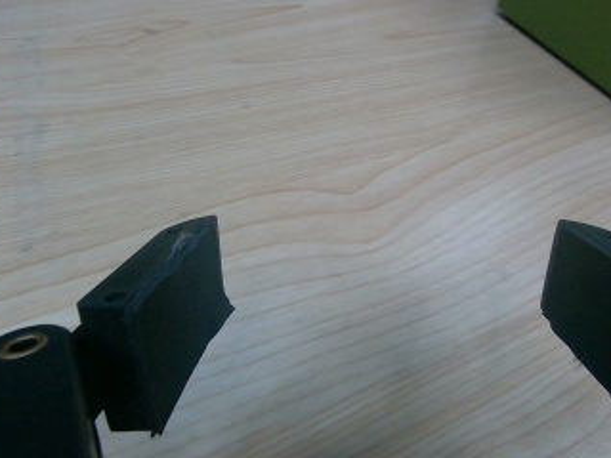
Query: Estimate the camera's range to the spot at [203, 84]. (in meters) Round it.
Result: ~0.22 m.
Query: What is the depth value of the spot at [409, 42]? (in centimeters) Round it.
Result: ~24 cm.
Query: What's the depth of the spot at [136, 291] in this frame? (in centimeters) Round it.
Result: ~7 cm.
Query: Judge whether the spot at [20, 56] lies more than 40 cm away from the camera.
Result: No.
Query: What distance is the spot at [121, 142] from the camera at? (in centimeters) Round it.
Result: ~19 cm.
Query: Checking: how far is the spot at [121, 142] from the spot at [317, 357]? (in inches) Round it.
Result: ~5 in.
